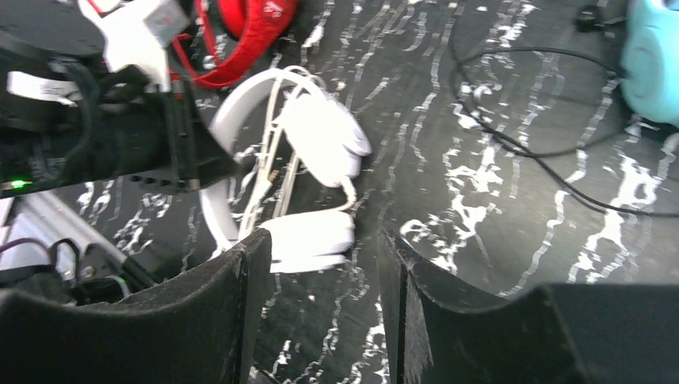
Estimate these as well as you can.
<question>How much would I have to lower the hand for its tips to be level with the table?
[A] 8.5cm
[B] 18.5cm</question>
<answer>[B]</answer>
